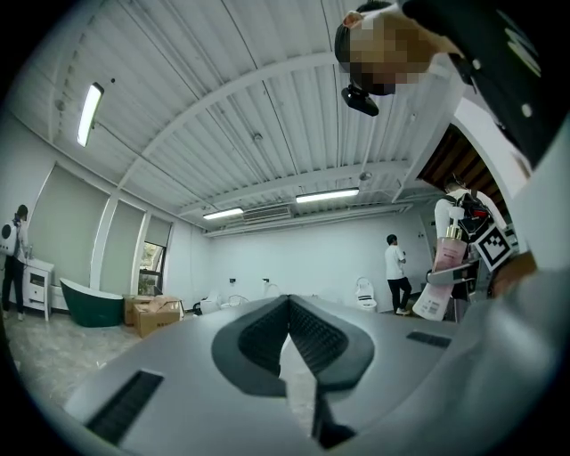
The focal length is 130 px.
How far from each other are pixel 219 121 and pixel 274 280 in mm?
3514

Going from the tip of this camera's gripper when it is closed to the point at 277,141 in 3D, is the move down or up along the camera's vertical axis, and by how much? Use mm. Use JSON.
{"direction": "up", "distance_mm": 1276}

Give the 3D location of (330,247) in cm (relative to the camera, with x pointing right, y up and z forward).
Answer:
(117.0, -47.7, 334.9)

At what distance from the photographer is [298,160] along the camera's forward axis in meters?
2.05

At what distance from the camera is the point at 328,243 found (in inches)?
133.97

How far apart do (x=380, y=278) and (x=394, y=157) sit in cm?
267.5

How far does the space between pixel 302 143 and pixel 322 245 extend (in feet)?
8.13

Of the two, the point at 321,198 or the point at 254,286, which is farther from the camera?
the point at 254,286

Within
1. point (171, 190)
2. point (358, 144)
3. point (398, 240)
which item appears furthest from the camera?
point (398, 240)

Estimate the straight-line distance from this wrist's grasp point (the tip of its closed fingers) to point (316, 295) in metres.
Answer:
3.42

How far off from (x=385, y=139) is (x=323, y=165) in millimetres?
1062

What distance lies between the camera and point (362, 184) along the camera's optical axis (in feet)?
8.48

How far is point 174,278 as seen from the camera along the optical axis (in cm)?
295.5

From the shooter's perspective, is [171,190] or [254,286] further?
[254,286]

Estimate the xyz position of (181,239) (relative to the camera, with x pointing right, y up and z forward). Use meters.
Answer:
(-3.080, -0.310, 3.406)

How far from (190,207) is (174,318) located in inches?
99.66

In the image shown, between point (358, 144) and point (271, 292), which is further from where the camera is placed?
point (271, 292)

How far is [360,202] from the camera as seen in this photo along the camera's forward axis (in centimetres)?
326.4

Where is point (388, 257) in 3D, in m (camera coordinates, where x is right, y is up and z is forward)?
(2.088, -0.591, 2.303)

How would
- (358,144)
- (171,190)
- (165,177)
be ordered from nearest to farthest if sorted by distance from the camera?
(358,144) < (165,177) < (171,190)

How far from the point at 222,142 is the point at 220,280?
152.65 inches

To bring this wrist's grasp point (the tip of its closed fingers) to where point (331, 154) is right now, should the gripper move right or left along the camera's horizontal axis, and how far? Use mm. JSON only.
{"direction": "right", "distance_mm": 719}

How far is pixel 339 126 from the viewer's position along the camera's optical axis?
142.1 centimetres

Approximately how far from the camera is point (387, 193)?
9.096ft

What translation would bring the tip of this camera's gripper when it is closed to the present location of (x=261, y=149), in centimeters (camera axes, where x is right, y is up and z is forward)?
(-36.0, 122.4, 168.6)

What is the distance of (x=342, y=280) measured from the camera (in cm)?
301.4

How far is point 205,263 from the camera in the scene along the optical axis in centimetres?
402.3
